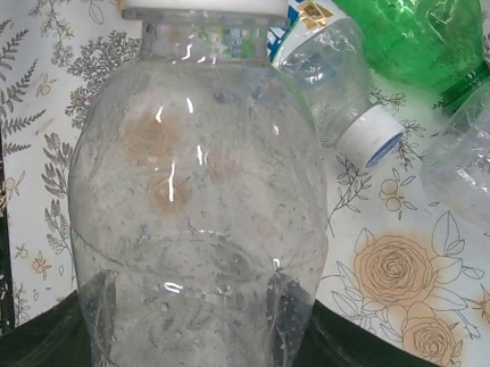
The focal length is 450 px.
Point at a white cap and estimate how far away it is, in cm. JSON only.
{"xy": [374, 133], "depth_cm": 21.7}
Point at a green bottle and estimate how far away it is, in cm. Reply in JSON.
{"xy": [413, 0], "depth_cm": 22.6}
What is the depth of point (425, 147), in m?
0.26
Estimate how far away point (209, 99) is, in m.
0.08
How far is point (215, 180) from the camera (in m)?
0.08
